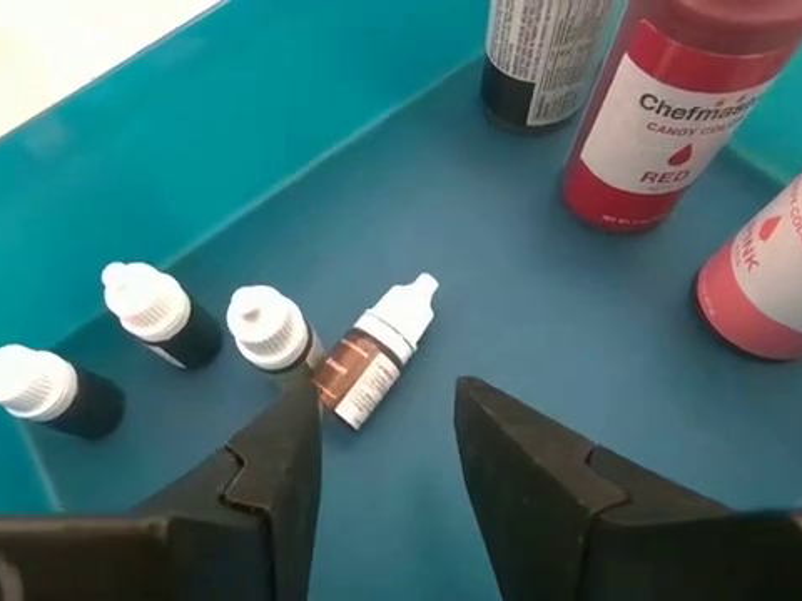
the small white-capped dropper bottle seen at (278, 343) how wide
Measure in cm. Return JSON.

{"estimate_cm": 1.8}

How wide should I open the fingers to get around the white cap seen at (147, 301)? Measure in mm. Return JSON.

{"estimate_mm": 23}

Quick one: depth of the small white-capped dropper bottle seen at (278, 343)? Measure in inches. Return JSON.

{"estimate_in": 5.0}

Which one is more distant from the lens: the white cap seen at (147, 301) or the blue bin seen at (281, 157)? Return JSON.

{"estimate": "blue bin"}

